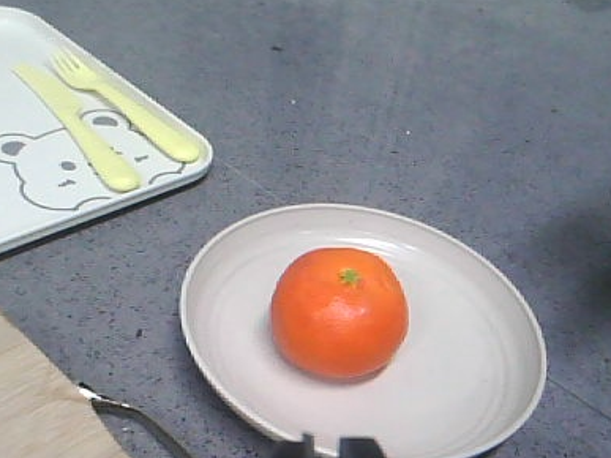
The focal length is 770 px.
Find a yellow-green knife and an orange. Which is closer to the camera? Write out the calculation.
Yellow-green knife: at (59, 98), depth ~ 55.6 cm
Orange: at (340, 305), depth ~ 38.2 cm
Comparison: 38.2 < 55.6
Answer: orange
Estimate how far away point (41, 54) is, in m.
0.605
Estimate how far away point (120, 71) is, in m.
0.618
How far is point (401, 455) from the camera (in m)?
0.383
